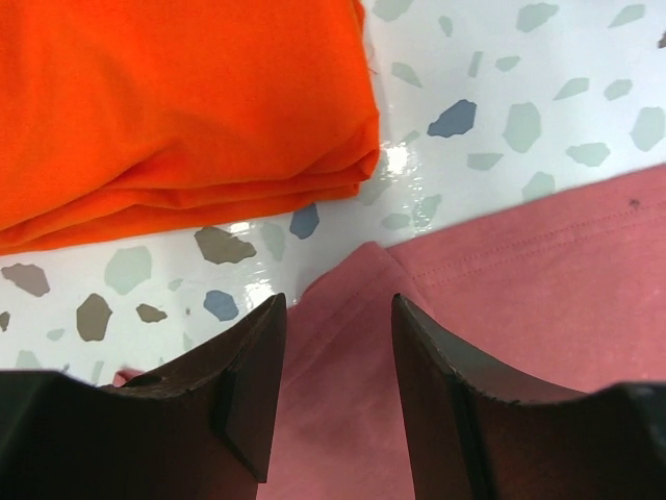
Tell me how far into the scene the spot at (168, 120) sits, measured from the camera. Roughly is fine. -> Approx. 0.14 meters.
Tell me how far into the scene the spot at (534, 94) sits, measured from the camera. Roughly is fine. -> Approx. 0.16 meters.
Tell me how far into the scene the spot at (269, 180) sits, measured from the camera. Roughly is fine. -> Approx. 0.15 meters.
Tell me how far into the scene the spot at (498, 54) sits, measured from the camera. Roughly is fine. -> Approx. 0.16 meters.
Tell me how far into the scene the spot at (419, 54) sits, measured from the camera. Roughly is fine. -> Approx. 0.17 meters.
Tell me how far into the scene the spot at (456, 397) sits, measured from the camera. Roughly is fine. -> Approx. 0.07 meters.
